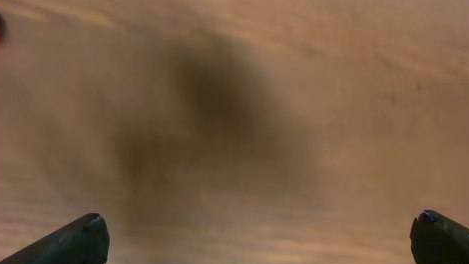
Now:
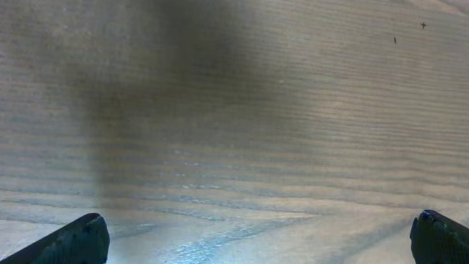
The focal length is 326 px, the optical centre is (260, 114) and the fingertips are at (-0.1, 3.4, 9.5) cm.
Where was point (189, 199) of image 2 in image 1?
[213, 243]
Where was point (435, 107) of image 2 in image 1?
[436, 160]
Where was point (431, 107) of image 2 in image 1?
[432, 160]
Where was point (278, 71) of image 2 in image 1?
[289, 129]
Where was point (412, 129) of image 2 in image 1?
[416, 179]
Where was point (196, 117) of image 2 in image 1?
[219, 169]
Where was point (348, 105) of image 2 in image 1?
[353, 158]
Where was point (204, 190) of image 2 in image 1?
[226, 234]
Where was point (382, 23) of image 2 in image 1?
[381, 86]
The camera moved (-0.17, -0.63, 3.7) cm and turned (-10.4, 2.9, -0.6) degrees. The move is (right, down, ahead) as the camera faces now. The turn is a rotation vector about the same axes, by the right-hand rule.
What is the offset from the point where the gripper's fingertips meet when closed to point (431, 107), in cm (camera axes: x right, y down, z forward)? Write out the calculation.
Same point in image 1: (432, 160)
Lens distortion: small
Without the rotation = (432, 160) rotated by (10.4, -2.9, 0.6) degrees = (410, 102)
Disparity in x = 410 - 431 = -21 px
Pixels from centre = 410 - 260 = 150 px
Depth = (focal length · move right - pixels from centre · move ahead) / disparity = (326 · (-0.17) - 150 · 3.7) / (-21) = (-55.42 - 555) / (-21) = -610.42 / (-21) = 29.1 cm
Right of the camera ≈ 15.5 cm
Down from the camera ≈ -0.7 cm
Offset = (right, down, depth) - fingertips = (15.5, -0.7, 29.1) - (-0.1, 3.4, 9.5) = (15.6, -4.1, 19.6) cm
Is that point where the fingertips would close? no
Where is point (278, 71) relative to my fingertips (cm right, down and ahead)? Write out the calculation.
Same point in image 1: (289, 129)
Lens distortion: small
Without the rotation = (289, 129) rotated by (10.4, -2.9, 0.6) degrees = (273, 70)
Disparity in x = 273 - 278 = -5 px, too small to triangulate
Estimated depth ≈ 24.3 cm
Right of the camera = (x - centre x) · depth / focal length = (278 - 260) · 24.3 / 326 = 1.3 cm
Down from the camera = (y - centre y) · depth / focal length = (71 - 114) · 24.3 / 326 = -3.2 cm
Offset = (right, down, depth) - fingertips = (1.3, -3.2, 24.3) - (-0.1, 3.4, 9.5) = (1.4, -6.6, 14.8) cm
Is that point where the fingertips would close? no
